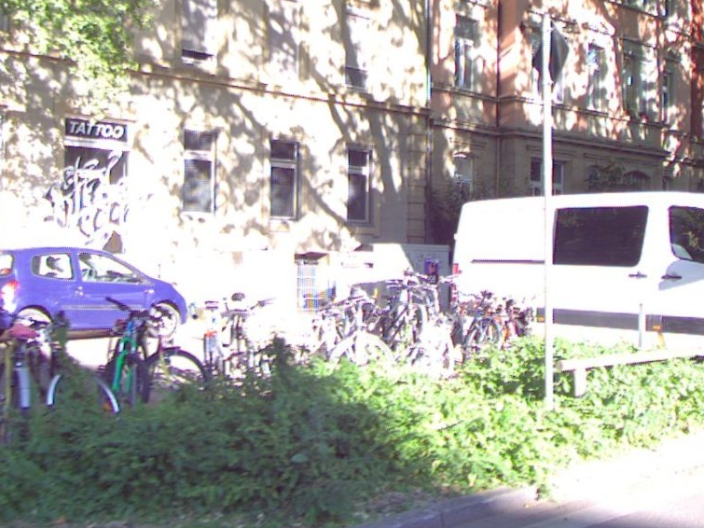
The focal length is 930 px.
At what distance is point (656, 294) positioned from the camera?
11.9 meters

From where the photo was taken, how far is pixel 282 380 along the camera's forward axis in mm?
6410

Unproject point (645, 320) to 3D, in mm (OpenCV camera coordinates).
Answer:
(3234, 594, 10505)

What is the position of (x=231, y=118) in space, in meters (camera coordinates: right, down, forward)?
(-2.68, -3.12, 20.36)

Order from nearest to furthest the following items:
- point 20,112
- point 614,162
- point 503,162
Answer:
point 20,112
point 503,162
point 614,162

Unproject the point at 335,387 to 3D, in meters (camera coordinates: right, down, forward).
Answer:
(-0.14, 0.90, 7.04)

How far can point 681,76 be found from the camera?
34041mm

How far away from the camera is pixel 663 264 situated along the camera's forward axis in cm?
1188

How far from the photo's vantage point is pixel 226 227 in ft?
66.5

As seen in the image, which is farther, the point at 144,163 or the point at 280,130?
the point at 280,130

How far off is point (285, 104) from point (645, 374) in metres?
14.6

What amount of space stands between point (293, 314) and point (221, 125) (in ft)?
16.6

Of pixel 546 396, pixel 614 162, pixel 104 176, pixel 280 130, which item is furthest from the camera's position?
pixel 614 162

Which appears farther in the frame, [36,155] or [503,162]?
[503,162]

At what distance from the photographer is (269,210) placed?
69.2ft

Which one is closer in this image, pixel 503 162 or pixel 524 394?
pixel 524 394

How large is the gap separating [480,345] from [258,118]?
12424 mm

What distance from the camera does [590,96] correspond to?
2920 centimetres

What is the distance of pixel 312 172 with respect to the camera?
22034 millimetres

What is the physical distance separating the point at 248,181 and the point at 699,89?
21.4 m

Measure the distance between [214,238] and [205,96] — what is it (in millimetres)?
2969

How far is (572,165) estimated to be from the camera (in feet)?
92.9

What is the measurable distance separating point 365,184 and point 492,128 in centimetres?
504
